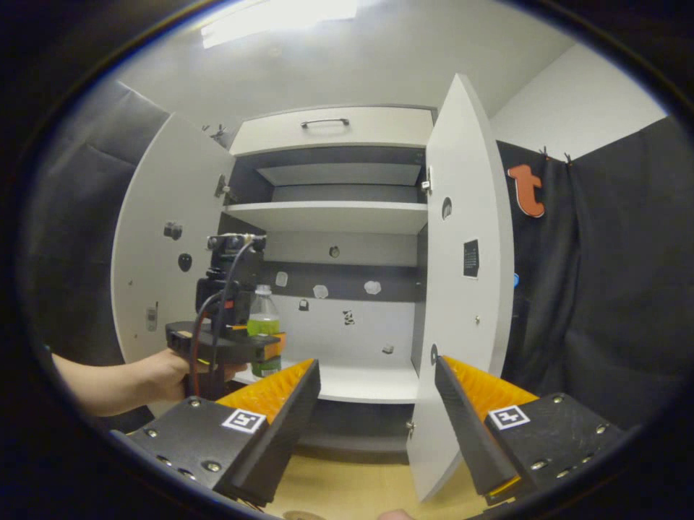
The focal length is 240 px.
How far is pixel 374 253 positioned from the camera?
72.2 cm

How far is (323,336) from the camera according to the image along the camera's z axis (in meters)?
0.725

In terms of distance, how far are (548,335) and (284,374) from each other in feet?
3.636

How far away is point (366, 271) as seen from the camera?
2.367ft

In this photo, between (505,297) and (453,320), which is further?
(453,320)

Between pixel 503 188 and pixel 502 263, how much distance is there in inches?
3.12

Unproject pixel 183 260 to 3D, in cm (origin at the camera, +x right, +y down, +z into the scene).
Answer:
(-31.9, -0.2, 36.6)

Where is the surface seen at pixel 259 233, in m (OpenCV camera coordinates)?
(-0.290, -0.099, 0.724)

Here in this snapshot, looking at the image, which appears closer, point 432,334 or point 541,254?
point 432,334

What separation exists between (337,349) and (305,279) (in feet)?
0.942

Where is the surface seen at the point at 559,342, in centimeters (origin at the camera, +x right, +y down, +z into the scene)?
(96.9, 43.8, 65.7)

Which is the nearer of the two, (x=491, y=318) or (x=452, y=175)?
(x=491, y=318)

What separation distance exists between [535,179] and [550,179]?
4.20 inches

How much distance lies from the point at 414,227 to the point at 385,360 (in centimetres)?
49.0

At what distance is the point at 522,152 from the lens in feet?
2.420

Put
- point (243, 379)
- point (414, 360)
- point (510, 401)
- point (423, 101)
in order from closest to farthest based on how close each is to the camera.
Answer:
1. point (510, 401)
2. point (243, 379)
3. point (414, 360)
4. point (423, 101)

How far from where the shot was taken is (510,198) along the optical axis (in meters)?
0.726

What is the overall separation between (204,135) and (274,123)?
8.20 inches

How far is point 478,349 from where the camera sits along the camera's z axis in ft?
0.590

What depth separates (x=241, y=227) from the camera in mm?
606

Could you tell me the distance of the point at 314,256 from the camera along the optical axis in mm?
745

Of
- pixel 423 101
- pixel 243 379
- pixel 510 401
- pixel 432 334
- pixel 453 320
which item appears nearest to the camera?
pixel 510 401

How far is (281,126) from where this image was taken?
0.486 meters
